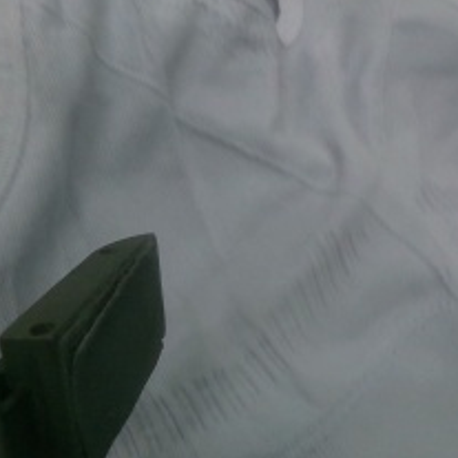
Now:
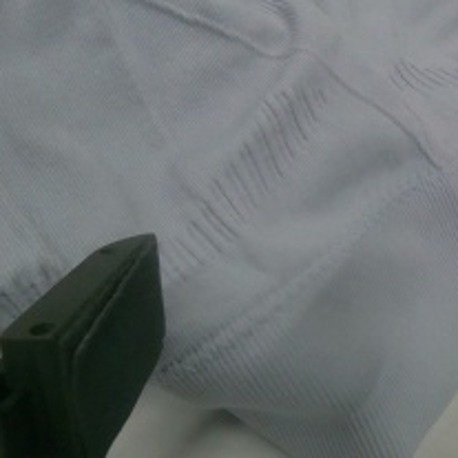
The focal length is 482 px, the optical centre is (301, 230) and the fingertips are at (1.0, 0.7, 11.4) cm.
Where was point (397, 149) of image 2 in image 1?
[422, 282]
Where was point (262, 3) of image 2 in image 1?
[313, 136]
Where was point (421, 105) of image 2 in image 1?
[443, 235]
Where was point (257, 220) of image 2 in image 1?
[306, 349]
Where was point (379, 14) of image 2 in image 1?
[409, 133]
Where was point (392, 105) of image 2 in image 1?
[421, 240]
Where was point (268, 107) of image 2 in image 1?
[318, 244]
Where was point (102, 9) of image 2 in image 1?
[179, 147]
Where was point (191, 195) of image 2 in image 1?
[249, 324]
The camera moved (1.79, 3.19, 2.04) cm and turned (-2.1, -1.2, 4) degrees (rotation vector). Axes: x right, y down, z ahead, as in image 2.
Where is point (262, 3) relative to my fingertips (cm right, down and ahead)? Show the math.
Match in image 1: (313, 136)
Lens distortion: small
Without the rotation = (313, 136) rotated by (2.1, 1.2, -4) degrees = (316, 117)
Disparity in y = 117 - 3 = 114 px
Pixels from centre = 117 - 230 = -113 px
Depth = (focal length × move down - pixels from centre × move ahead) / disparity = (482 × 3.19 - (-113) × 2.04) / 114 = (1537.58 - (-230.52)) / 114 = 1768.1 / 114 = 15.5 cm
Right of the camera = (x - centre x) × depth / focal length = (262 - 301) × 15.5 / 482 = -1.3 cm
Down from the camera = (y - centre y) × depth / focal length = (3 - 230) × 15.5 / 482 = -7.3 cm
From the fingertips = (right, down, depth) - fingertips = (-1.3, -7.3, 15.5) - (1.0, 0.7, 11.4) = (-2.3, -8.0, 4.1) cm
Between the fingers? no
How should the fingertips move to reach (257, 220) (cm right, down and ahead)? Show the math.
Match in image 1: (306, 349)
Lens distortion: small
Without the rotation = (306, 349) rotated by (2.1, 1.2, -4) degrees = (324, 330)
Disparity in y = 330 - 220 = 110 px
Pixels from centre = 330 - 230 = 100 px
Depth = (focal length × move down - pixels from centre × move ahead) / disparity = (482 × 3.19 - 100 × 2.04) / 110 = (1537.58 - 204) / 110 = 1333.58 / 110 = 12.1 cm
Right of the camera = (x - centre x) × depth / focal length = (257 - 301) × 12.1 / 482 = -1.1 cm
Down from the camera = (y - centre y) × depth / focal length = (220 - 230) × 12.1 / 482 = -0.3 cm
From the fingertips = (right, down, depth) - fingertips = (-1.1, -0.3, 12.1) - (1.0, 0.7, 11.4) = (-2.1, -1.0, 0.7) cm
Between the fingers? maybe
